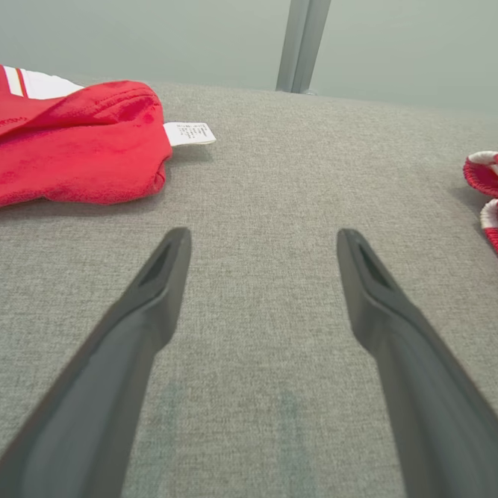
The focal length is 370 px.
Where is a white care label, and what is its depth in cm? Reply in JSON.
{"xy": [184, 133], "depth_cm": 24.8}
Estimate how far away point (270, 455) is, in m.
0.136
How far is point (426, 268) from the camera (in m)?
0.209
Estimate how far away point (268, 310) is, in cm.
17.7
